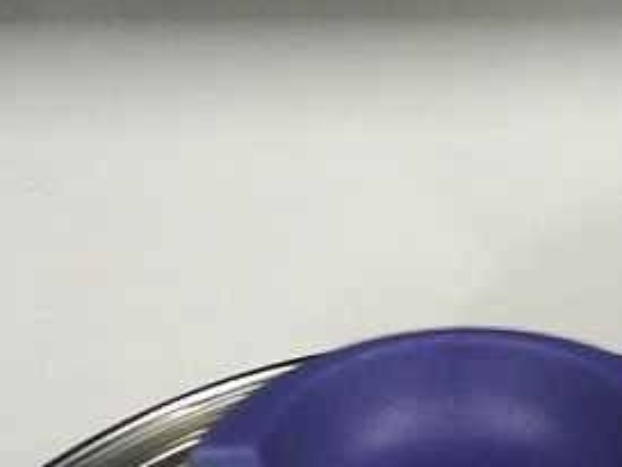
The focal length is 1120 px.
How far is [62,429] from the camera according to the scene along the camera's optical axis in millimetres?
441

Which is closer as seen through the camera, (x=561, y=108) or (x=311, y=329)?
(x=561, y=108)

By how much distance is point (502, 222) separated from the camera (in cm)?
41.2

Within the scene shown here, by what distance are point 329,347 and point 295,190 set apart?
6.6 cm

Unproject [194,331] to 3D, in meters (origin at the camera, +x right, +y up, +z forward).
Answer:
(-0.042, -0.036, 0.425)

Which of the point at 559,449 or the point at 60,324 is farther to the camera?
the point at 60,324

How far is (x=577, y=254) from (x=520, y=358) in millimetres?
299

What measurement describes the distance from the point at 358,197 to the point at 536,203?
66mm

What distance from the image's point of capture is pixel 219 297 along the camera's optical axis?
419 mm

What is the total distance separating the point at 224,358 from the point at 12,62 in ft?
0.42

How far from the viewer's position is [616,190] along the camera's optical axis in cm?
40.8

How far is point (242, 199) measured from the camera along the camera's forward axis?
403 mm

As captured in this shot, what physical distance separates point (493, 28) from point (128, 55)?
121 mm

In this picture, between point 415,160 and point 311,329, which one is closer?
point 415,160

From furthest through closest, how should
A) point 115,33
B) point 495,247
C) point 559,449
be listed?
point 495,247 → point 115,33 → point 559,449

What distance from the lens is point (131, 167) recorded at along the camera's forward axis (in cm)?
39.6

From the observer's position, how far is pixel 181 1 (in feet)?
1.23

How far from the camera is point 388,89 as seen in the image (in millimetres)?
389

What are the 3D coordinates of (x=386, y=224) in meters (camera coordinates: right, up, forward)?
(0.027, 0.003, 0.409)

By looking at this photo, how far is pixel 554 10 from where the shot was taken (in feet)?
1.25

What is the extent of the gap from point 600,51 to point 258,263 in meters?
0.14

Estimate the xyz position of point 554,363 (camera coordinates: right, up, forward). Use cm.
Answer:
(2.8, -1.5, 12.8)

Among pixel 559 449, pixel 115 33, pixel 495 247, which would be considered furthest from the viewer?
pixel 495 247
